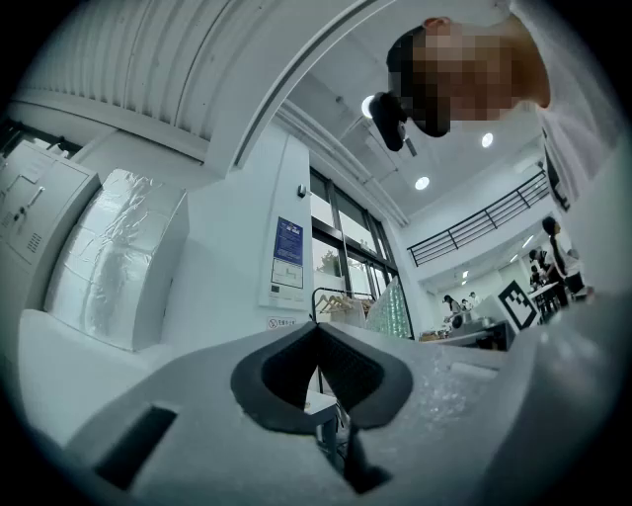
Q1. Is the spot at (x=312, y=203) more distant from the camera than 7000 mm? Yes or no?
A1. No.

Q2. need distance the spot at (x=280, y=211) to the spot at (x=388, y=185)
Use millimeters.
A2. Approximately 4716 mm.

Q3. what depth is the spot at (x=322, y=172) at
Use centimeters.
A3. It's 358.4 cm away.

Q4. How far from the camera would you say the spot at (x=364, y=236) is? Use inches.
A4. 150.9 in, roughly.

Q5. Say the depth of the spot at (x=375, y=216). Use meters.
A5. 5.161 m or so.

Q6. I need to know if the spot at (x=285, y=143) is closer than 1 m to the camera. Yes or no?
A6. No.

